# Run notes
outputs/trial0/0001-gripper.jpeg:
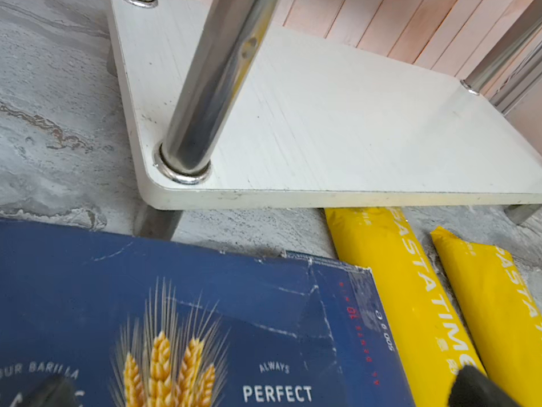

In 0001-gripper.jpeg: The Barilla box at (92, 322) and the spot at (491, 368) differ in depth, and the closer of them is the Barilla box at (92, 322).
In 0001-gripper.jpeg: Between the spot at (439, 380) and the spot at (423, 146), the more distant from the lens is the spot at (423, 146).
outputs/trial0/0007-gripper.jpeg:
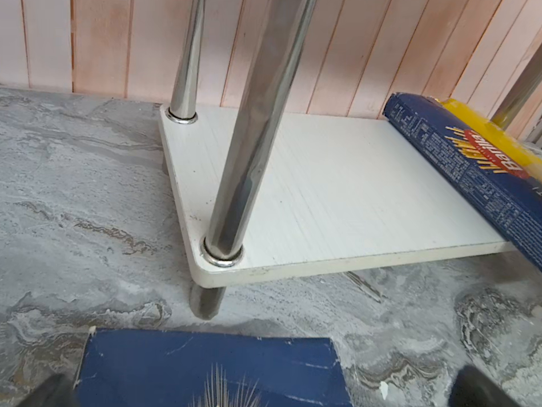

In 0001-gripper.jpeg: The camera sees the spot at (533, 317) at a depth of 32 cm.
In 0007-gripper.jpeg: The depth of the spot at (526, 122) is 79 cm.
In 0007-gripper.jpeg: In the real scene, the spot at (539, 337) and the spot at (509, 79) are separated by 49 cm, point to point.
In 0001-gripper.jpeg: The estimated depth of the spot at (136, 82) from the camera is 21 cm.
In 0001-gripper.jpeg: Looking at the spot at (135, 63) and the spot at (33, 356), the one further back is the spot at (135, 63).
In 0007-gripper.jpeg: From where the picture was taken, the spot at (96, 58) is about 46 cm away.
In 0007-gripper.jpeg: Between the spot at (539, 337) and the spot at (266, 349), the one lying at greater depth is the spot at (539, 337).
